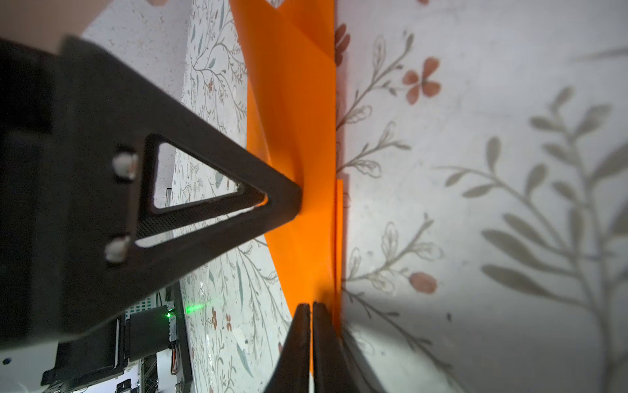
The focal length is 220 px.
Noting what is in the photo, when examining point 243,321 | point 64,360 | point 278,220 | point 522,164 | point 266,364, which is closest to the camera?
point 522,164

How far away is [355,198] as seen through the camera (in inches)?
3.35

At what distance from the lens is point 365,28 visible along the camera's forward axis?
0.082 m

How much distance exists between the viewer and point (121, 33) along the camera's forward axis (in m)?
0.377

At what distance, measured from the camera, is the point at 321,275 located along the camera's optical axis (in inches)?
3.77

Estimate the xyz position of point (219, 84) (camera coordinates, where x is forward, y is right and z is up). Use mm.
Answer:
(224, -95, 101)

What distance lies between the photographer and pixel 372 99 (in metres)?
0.080

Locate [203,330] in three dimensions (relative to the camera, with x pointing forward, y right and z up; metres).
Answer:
(0.260, -0.130, -0.155)

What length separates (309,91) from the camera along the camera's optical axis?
0.096 meters

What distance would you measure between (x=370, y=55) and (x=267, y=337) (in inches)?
6.00

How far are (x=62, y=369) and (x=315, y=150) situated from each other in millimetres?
375

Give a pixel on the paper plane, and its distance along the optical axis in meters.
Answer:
(298,136), 0.102 meters

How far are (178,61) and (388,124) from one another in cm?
51.0

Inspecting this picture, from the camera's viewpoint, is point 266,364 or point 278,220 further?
point 266,364

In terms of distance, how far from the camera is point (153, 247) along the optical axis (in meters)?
0.066

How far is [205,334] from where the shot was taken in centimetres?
25.0

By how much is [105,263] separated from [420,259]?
0.086 m

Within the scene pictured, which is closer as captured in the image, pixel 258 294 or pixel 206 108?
pixel 258 294
